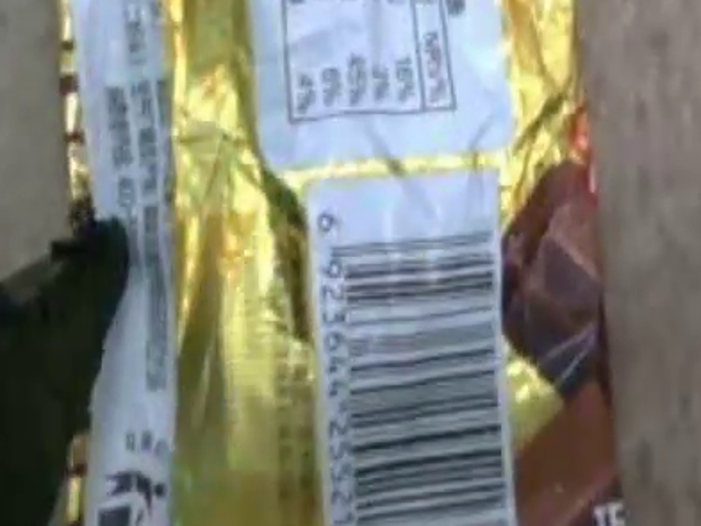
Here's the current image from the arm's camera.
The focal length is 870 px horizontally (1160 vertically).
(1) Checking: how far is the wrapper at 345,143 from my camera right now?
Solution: 12.4 cm or so.
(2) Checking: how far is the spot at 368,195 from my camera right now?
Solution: 12.4 cm or so.
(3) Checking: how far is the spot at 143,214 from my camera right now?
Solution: 12.5 cm or so.
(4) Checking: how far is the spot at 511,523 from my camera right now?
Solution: 12.5 cm or so.
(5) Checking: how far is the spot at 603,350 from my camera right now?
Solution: 12.9 cm or so.
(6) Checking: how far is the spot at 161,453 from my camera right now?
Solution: 12.2 cm or so.
